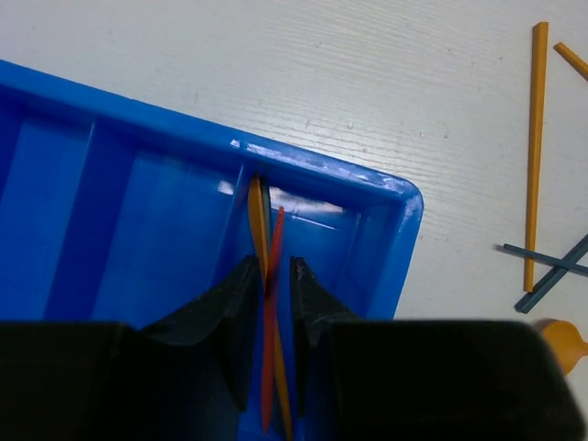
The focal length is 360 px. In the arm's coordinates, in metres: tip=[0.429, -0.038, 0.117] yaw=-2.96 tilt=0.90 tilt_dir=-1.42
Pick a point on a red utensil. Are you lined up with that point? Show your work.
Red utensil: at (272, 349)
Where the gripper would land, going straight down: (275, 251)
Error right in the picture ≈ -0.001 m
Error up in the picture ≈ -0.069 m
Picture right, in the arm's axes = (cos(yaw), sin(yaw)) = (cos(-2.96), sin(-2.96)) = (-0.984, -0.181)
Picture up, in the arm's axes = (-sin(yaw), cos(yaw)) = (0.181, -0.984)
Move = error right * picture right + error up * picture up = -0.001 * (-0.984, -0.181) + (-0.069) * (0.181, -0.984) = (-0.012, 0.068) m
Target = tip + move = (0.429, -0.038) + (-0.012, 0.068) = (0.417, 0.030) m
Length of the move = sqrt((-0.012)^2 + 0.068^2) = 0.069 m
Lined up (within 0.02 m)? 0.069 >= 0.02, so no
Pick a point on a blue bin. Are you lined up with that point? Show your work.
Blue bin: at (322, 170)
Where the gripper would land, going straight down: (275, 251)
Error right in the picture ≈ 0.022 m
Error up in the picture ≈ 0.042 m
Picture right, in the arm's axes = (cos(yaw), sin(yaw)) = (cos(-2.96), sin(-2.96)) = (-0.984, -0.181)
Picture up, in the arm's axes = (-sin(yaw), cos(yaw)) = (0.181, -0.984)
Move = error right * picture right + error up * picture up = 0.022 * (-0.984, -0.181) + 0.042 * (0.181, -0.984) = (-0.014, -0.045) m
Target = tip + move = (0.429, -0.038) + (-0.014, -0.045) = (0.415, -0.083) m
Length of the move = sqrt((-0.014)^2 + (-0.045)^2) = 0.047 m
Lined up (within 0.02 m)? 0.047 >= 0.02, so no
